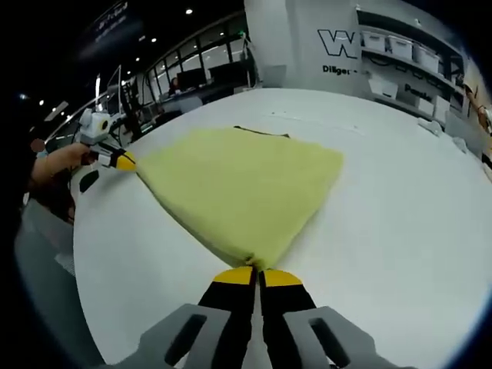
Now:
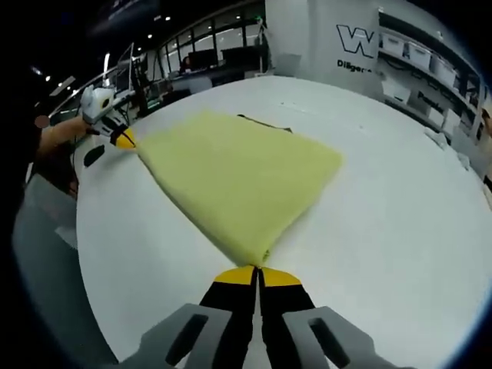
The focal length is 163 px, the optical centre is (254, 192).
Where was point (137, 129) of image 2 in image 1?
[134, 150]
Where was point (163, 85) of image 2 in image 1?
[154, 108]
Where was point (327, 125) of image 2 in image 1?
[322, 128]
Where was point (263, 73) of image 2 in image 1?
[251, 87]
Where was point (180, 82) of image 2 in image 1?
[170, 104]
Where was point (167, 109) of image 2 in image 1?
[161, 129]
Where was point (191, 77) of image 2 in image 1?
[181, 97]
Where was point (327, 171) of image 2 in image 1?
[330, 171]
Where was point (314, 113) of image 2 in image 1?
[307, 118]
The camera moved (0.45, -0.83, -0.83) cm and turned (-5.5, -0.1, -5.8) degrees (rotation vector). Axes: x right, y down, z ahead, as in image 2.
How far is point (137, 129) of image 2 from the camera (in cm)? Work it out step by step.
Match in image 1: (134, 150)
Lens distortion: too large to triangulate
Depth by eye ≈ 41.1 cm
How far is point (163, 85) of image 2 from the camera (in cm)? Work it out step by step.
Match in image 1: (154, 108)
Lens distortion: too large to triangulate
Depth by eye ≈ 346.9 cm
